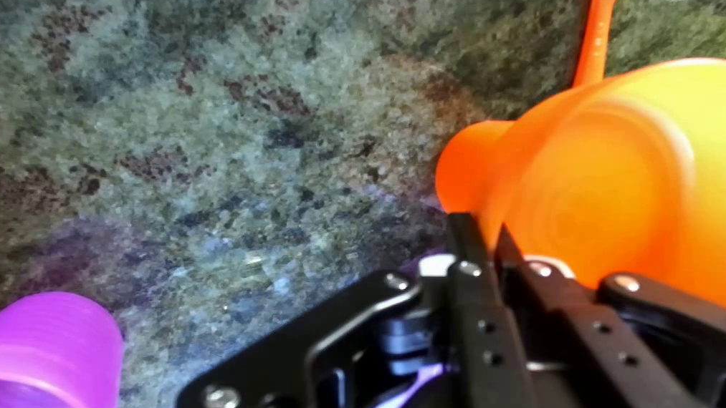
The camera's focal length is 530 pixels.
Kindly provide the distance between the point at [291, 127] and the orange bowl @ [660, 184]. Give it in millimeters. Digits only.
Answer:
161
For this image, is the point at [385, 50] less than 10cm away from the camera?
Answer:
no
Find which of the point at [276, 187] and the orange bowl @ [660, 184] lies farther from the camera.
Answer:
point at [276, 187]
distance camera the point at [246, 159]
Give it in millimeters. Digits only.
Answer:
255
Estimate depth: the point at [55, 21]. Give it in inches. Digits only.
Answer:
8.7
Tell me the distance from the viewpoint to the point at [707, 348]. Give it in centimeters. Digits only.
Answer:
10.2
